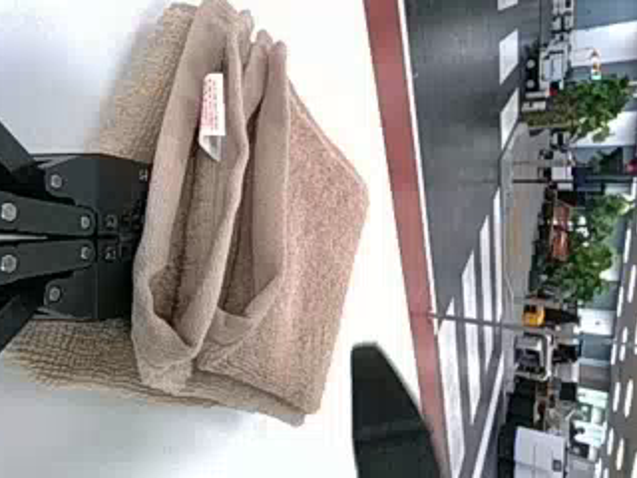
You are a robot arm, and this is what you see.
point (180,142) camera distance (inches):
8.3
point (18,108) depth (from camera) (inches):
7.8
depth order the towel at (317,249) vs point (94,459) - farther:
towel at (317,249)
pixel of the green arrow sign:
can't see any green arrow sign
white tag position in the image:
(213,104)
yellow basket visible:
N
